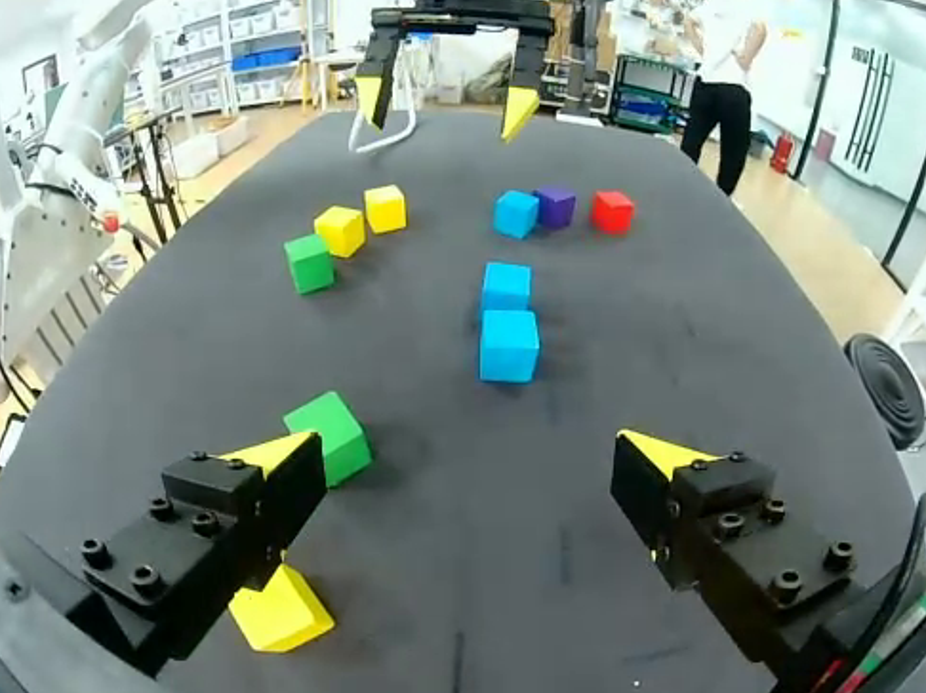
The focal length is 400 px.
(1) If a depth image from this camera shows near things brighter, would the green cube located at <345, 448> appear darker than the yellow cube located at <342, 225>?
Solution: No.
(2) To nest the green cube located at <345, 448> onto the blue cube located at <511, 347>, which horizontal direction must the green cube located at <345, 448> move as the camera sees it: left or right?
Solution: Right.
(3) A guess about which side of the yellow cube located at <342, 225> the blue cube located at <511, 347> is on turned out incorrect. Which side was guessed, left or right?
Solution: Left.
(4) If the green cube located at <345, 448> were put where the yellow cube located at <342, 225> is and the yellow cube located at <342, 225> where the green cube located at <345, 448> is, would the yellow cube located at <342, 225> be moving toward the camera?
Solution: Yes.
